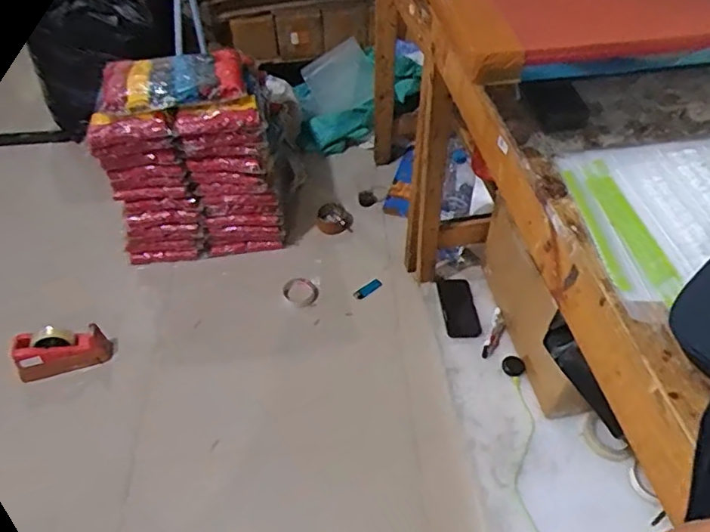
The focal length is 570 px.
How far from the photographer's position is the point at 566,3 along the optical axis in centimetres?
69.1

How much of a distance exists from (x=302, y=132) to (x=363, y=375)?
0.820 metres

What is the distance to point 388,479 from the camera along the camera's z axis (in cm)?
116.1

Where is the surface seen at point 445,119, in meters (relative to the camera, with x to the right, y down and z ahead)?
(0.177, -0.287, 1.117)

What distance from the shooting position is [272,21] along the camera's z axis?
5.893 ft

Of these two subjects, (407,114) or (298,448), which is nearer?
(298,448)

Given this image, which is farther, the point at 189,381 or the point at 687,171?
the point at 189,381

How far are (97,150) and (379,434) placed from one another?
84.1cm

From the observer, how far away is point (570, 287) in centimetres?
62.4

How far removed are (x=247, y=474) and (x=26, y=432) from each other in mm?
443

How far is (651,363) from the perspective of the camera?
0.474 meters

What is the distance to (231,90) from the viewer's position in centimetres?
122.2

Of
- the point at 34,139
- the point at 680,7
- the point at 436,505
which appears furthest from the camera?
the point at 34,139

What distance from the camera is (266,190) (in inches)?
55.22

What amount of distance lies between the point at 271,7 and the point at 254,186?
0.698 metres

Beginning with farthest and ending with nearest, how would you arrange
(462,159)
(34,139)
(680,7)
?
(34,139) → (462,159) → (680,7)

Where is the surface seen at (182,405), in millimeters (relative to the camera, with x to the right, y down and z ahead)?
(-360, 291, 1191)

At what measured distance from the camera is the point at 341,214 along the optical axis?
158.8cm

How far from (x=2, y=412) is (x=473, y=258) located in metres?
1.184

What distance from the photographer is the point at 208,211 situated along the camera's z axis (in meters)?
1.426

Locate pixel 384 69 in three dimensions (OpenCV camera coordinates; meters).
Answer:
(0.080, -0.536, 1.561)

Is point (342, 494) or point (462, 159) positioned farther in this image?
point (462, 159)

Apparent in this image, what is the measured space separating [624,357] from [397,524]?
737 mm
